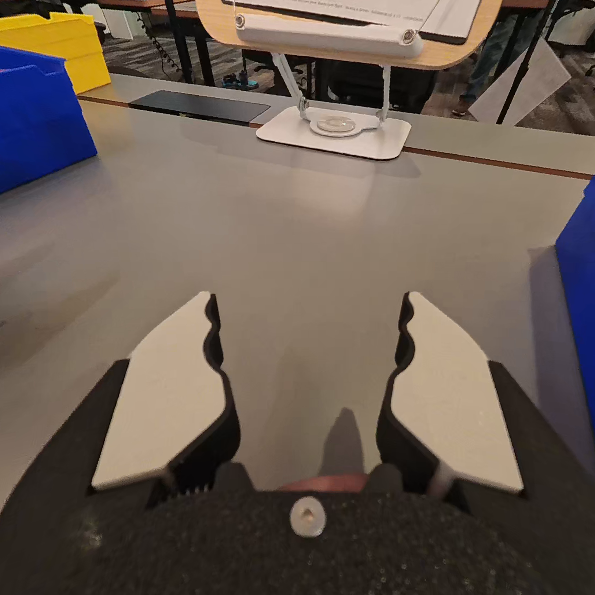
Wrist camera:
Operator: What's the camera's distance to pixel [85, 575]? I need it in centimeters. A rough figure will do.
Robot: Approximately 4 centimeters
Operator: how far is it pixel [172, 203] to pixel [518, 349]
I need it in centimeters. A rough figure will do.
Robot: Approximately 37 centimeters
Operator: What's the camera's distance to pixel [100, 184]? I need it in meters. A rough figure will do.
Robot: Approximately 0.38 meters
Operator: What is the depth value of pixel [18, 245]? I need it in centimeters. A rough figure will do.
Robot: Approximately 30 centimeters
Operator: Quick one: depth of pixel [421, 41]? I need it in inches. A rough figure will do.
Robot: Approximately 12 inches
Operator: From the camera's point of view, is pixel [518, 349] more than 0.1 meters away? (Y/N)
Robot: Y
